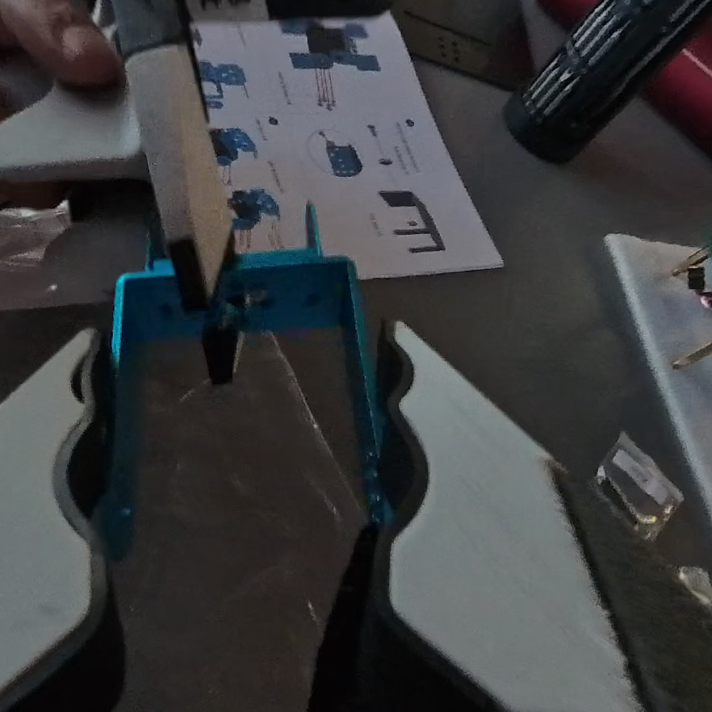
> How far away does pixel (589, 580) sit from the point where this was shot?
81mm
> Kindly provide the distance between pixel (337, 534) and the instruction booklet at pixel (319, 123).
229mm
> Nearer to camera: pixel (670, 117), or the instruction booklet at pixel (319, 123)?
the instruction booklet at pixel (319, 123)
> Estimate the camera's range to pixel (50, 302).
245mm
> If I'm looking through this camera, how far away is pixel (337, 534)?
254mm
> How much more remote from the camera is pixel (141, 651) than pixel (73, 522)?
122mm
